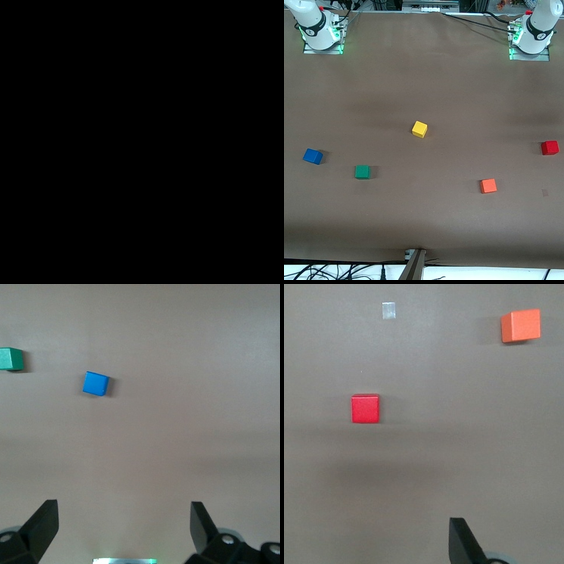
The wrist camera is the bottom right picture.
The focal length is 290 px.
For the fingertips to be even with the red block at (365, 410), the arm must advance 0.376m.
